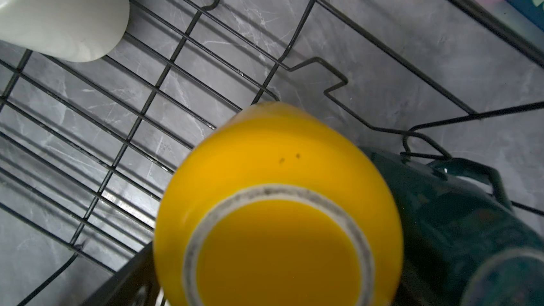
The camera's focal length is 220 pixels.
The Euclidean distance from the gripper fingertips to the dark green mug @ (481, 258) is 85 mm.
